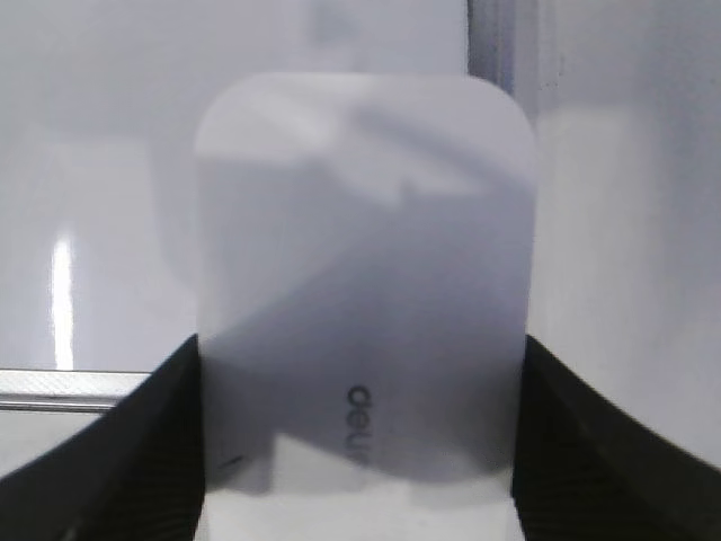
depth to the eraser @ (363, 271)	10.1 centimetres
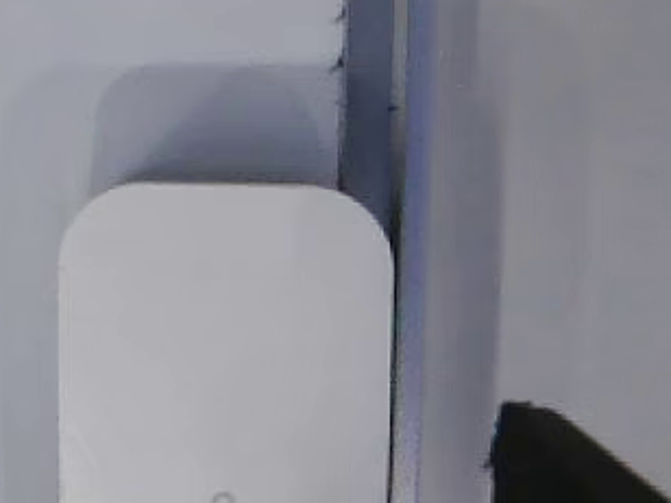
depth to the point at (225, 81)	21.4 centimetres
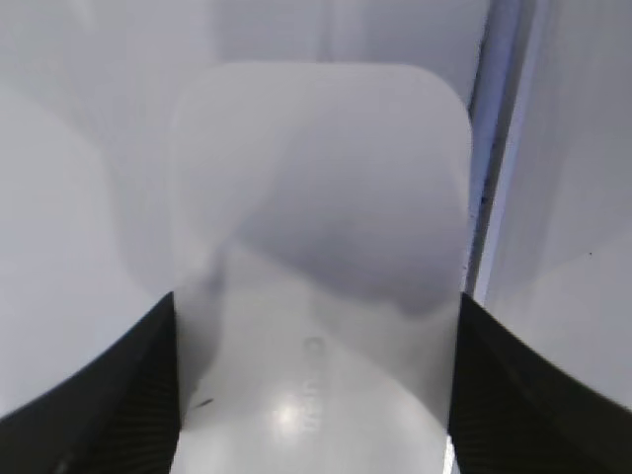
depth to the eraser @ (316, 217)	10.0 centimetres
